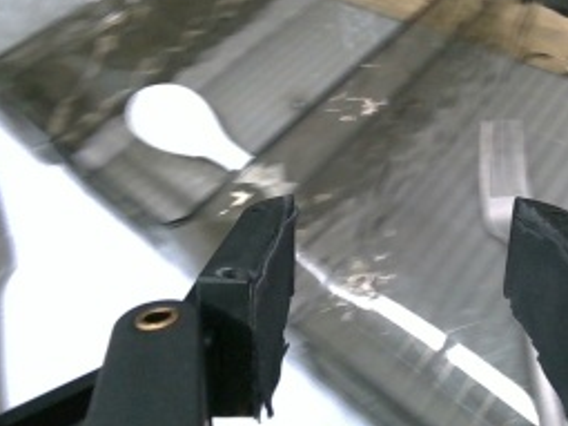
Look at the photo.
Q: Camera distance of the white spoon located at (177,123) (m)?
A: 0.312 m
Q: Checking: how far is the fork located at (502,181) from my camera right now (m)?
A: 0.249 m
Q: How far off is pixel (87,54) from whoever took this picture (m)?
A: 0.310 m
Q: Along the viewing direction, how far away is pixel (47,355) (m)?
A: 0.255 m
Q: What's the as-the-crow-flies distance from pixel (87,54) to the white spoon located at (177,123) (m)?
A: 0.066 m
Q: Who's farther from the camera here, pixel (290,23) or pixel (339,313)?
A: pixel (290,23)
Q: which one closer to camera, pixel (560,286) or pixel (232,188)?
A: pixel (560,286)
Q: Range to pixel (239,306) (m)?
A: 0.072 m
